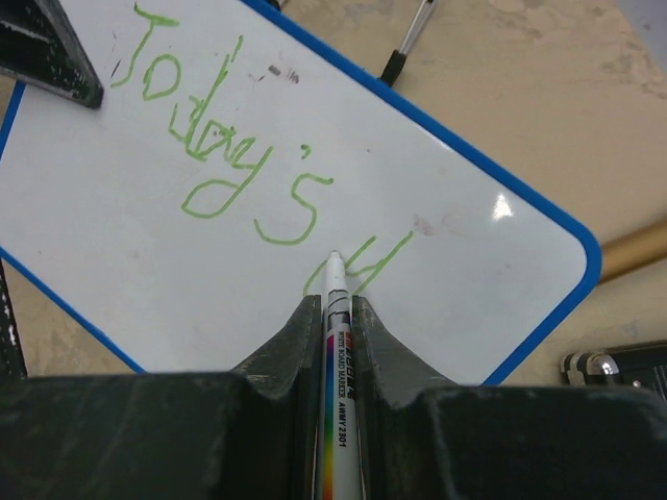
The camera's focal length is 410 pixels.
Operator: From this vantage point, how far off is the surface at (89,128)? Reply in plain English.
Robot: The surface at (89,128) sits 22.3 cm from the camera.
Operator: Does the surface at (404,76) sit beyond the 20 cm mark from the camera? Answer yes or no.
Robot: yes
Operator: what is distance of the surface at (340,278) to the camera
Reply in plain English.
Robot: The surface at (340,278) is at a depth of 16.4 cm.
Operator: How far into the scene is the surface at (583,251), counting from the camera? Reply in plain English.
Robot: The surface at (583,251) appears at a camera distance of 17.3 cm.
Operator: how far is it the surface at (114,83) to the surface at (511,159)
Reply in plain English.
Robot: Between the surface at (114,83) and the surface at (511,159), the distance is 35.4 cm.
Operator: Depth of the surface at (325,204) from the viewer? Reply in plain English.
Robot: In this image, the depth of the surface at (325,204) is roughly 19.7 cm.
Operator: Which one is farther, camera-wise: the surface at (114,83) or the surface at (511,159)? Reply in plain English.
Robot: Ranking the surface at (114,83) and the surface at (511,159) by depth, the farther comes out as the surface at (511,159).
